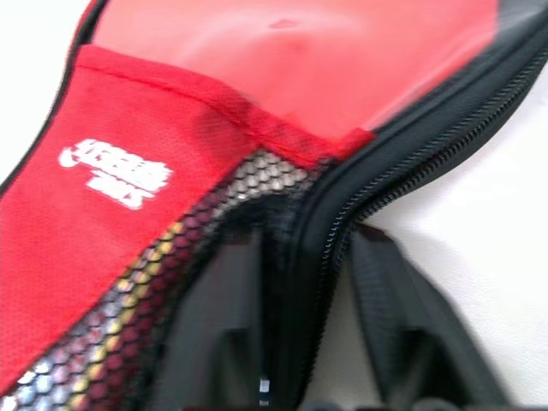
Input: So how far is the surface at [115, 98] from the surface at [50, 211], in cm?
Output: 3.9 cm
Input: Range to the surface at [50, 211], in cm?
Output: 9.0 cm
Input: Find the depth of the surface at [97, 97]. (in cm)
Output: 10.5 cm
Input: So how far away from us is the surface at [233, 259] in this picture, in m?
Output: 0.073 m
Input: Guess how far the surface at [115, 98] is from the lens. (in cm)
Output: 10.3 cm
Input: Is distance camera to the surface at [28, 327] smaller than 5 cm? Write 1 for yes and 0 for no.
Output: 0
